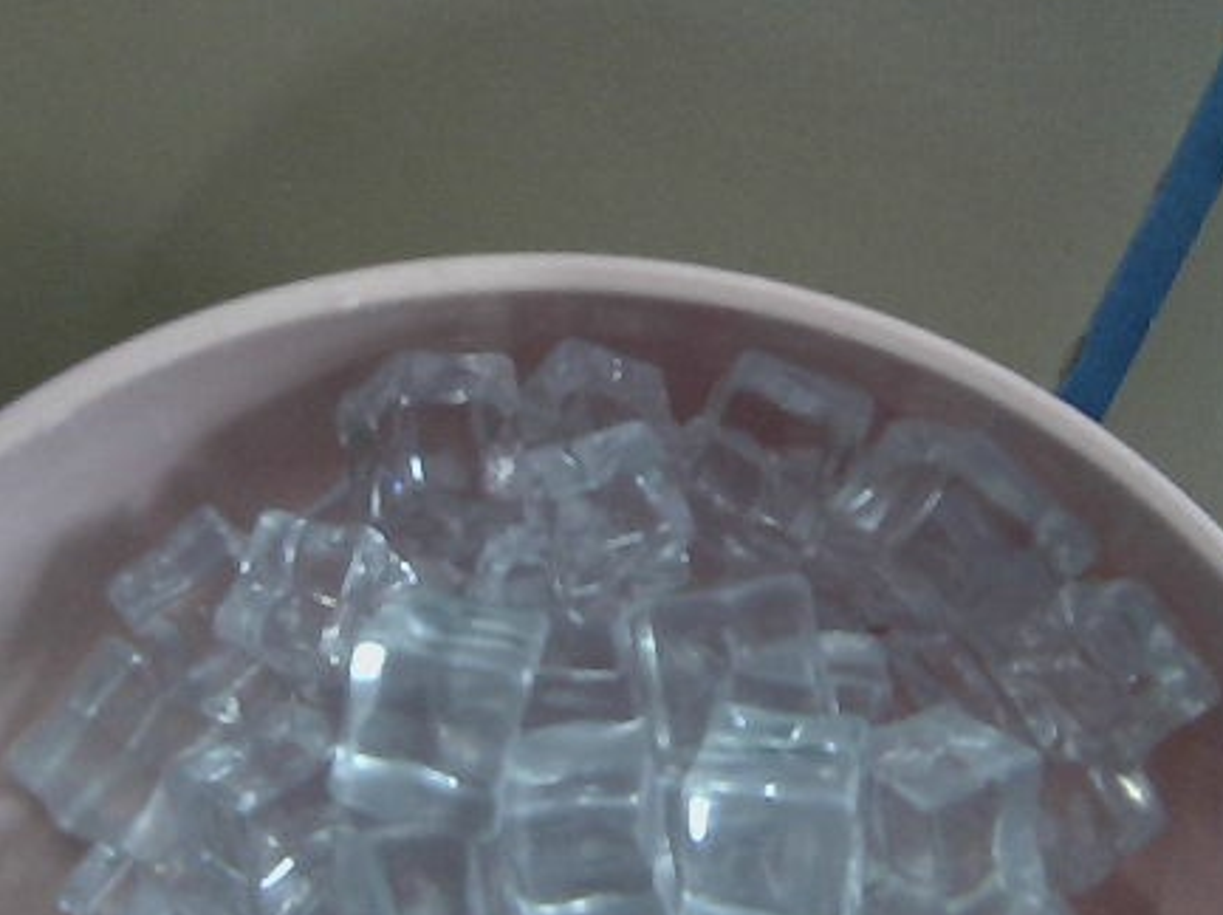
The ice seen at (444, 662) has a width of 1 in.
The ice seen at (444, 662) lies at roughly 7 in from the camera.
